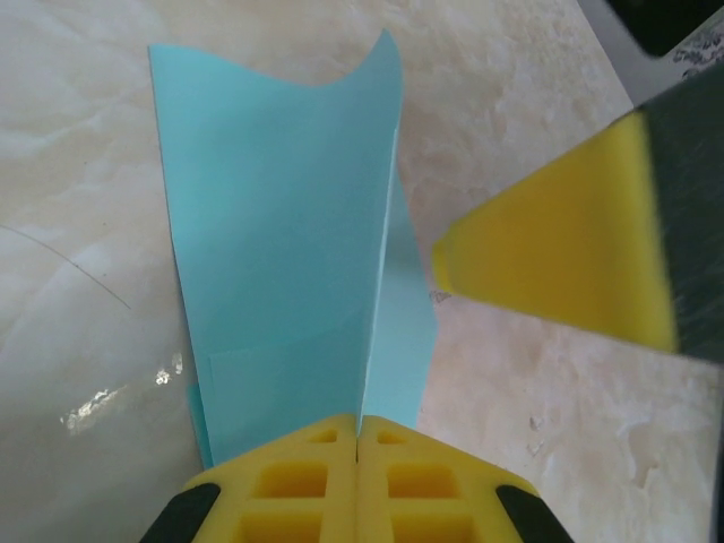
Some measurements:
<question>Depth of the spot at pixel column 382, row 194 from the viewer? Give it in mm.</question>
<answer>It's 176 mm away.</answer>
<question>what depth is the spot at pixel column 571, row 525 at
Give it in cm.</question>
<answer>18.3 cm.</answer>
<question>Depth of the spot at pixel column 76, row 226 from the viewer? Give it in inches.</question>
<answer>Its depth is about 4.1 in.</answer>
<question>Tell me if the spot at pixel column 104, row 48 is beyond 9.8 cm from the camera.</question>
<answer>Yep.</answer>
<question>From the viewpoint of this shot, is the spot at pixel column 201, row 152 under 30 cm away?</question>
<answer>Yep.</answer>
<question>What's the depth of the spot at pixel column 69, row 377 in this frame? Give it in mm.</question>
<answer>It's 94 mm away.</answer>
